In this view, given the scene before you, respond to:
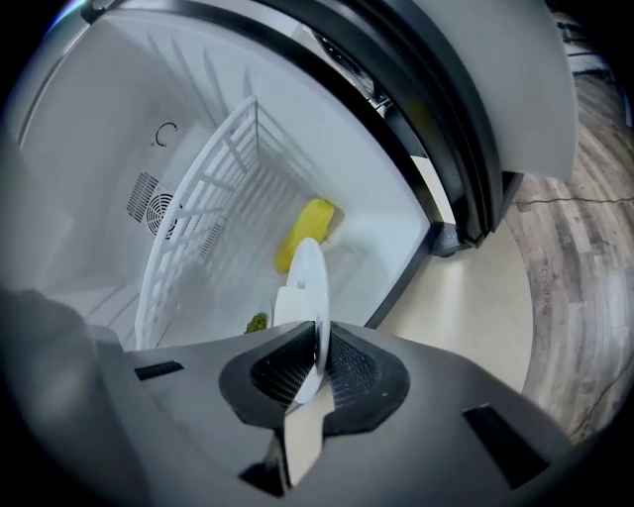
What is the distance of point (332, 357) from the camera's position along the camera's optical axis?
3.54 inches

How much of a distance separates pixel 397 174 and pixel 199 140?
11.84 inches

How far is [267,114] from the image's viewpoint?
9.1 centimetres

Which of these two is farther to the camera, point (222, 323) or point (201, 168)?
point (222, 323)

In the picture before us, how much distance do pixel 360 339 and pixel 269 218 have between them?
243 mm

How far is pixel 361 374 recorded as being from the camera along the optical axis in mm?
63

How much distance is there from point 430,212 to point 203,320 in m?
0.43

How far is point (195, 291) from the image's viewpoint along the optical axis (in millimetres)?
250

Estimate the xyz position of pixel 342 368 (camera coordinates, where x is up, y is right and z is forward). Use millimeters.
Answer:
(-74, 15, 79)

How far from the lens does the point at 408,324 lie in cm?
12.9

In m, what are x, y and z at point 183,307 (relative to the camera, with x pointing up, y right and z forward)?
(-0.123, -0.288, 0.244)

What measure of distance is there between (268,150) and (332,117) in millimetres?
118

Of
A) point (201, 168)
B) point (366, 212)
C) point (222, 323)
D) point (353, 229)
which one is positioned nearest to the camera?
point (201, 168)

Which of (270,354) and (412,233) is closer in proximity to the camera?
(270,354)

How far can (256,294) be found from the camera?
0.29 metres

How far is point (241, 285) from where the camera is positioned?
0.28 metres

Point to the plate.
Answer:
[309, 281]

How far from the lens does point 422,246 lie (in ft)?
0.40
